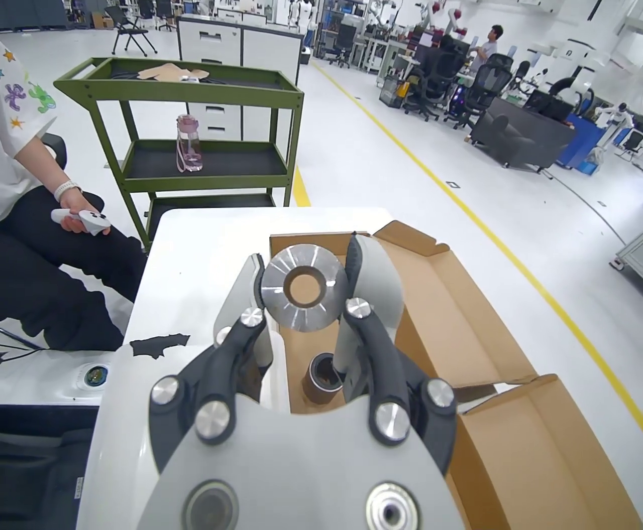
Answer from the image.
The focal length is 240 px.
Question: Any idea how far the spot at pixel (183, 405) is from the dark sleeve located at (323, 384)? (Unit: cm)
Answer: 26.4 cm

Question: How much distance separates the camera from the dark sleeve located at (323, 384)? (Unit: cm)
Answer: 29.6 cm

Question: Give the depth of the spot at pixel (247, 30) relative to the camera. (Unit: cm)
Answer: 128.4 cm

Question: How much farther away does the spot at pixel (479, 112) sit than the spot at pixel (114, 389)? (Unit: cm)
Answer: 296.1 cm

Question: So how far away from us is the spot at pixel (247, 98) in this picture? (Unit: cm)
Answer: 76.5 cm

